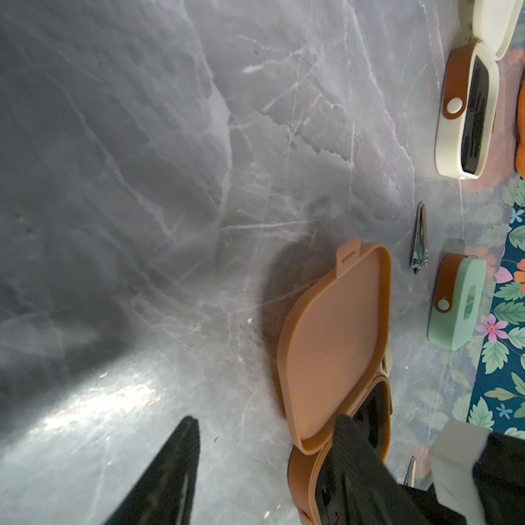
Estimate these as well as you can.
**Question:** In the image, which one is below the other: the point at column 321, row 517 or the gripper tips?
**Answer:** the point at column 321, row 517

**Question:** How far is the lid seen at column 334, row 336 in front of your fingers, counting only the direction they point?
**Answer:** 3.2 in

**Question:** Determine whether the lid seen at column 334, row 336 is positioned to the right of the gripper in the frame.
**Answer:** yes

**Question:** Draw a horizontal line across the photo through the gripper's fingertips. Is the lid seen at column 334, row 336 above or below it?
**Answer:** above

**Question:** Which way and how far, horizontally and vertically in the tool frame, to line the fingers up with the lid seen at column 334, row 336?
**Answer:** right by 1.5 in, down by 1.2 in

